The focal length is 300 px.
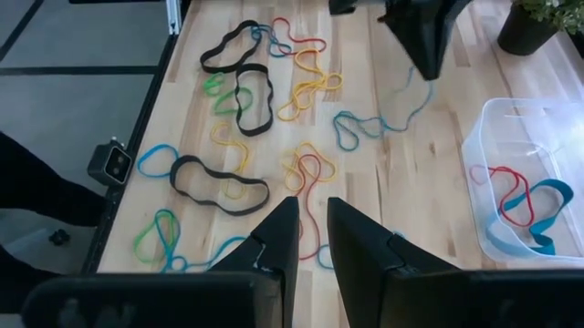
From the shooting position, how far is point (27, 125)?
159.0 centimetres

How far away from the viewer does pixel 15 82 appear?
1.756 m

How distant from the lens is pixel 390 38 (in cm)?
54.8

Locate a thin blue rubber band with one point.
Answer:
(401, 104)

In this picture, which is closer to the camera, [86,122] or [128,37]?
[86,122]

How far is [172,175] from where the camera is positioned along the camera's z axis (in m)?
0.432

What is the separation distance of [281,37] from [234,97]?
16.4cm

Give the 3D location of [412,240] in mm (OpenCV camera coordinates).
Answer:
(154, 98, 371)

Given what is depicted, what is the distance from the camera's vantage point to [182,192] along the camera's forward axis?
41.8 centimetres

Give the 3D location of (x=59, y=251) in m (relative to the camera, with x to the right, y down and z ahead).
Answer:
(-0.956, 0.370, 1.222)

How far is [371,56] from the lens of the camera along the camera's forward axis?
0.527 meters

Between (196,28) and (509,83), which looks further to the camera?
(196,28)

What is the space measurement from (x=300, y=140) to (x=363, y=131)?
9.7 centimetres

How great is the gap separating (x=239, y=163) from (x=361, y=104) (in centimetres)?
21.6

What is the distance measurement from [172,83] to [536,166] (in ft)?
1.904

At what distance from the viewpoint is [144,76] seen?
171.1 centimetres

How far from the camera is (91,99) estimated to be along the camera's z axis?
1.650 metres

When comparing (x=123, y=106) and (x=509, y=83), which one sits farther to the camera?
(x=123, y=106)
